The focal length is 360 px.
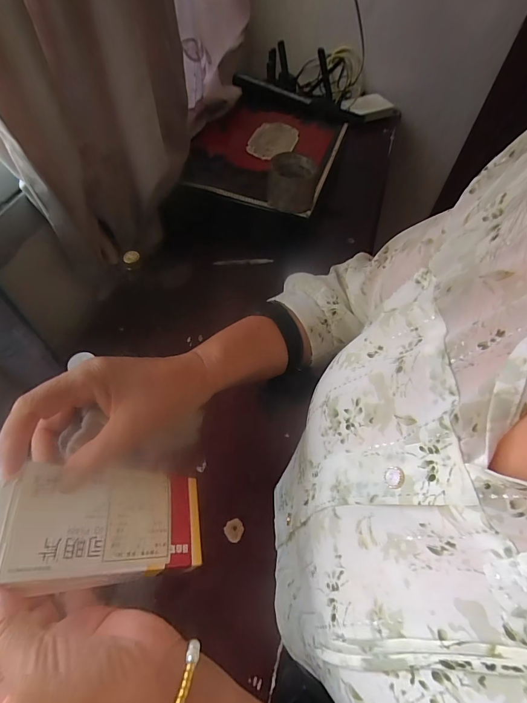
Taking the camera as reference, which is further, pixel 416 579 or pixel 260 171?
pixel 260 171

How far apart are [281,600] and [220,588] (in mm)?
151

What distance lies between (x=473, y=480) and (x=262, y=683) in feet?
1.25

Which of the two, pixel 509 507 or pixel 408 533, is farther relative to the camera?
pixel 408 533

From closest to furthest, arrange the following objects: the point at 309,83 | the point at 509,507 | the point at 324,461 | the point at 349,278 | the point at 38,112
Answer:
the point at 509,507 < the point at 324,461 < the point at 349,278 < the point at 38,112 < the point at 309,83

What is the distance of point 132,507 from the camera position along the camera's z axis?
0.837ft

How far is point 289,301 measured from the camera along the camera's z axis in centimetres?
34.4

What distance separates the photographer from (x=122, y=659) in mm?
176

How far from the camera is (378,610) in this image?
18.8 cm

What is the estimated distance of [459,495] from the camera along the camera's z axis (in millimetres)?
178

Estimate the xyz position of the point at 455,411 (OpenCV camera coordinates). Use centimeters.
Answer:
(10.2, 3.2, 18.9)

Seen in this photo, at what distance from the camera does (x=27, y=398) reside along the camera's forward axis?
21.9cm

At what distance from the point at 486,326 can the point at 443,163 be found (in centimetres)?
134.4

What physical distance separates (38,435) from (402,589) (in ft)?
0.79

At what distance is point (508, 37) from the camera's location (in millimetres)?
1204

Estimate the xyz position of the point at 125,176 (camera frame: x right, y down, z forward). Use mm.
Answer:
(-212, -268, 547)

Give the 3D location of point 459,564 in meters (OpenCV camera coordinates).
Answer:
(0.092, 0.100, 0.168)

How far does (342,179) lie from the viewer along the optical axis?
991 mm

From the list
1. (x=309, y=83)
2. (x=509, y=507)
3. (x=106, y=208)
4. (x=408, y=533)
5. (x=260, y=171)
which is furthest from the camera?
(x=309, y=83)

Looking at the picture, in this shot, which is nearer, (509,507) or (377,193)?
(509,507)

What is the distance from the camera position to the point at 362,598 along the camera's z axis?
0.20m

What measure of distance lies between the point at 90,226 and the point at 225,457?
1.336 feet

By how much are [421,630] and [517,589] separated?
52 mm
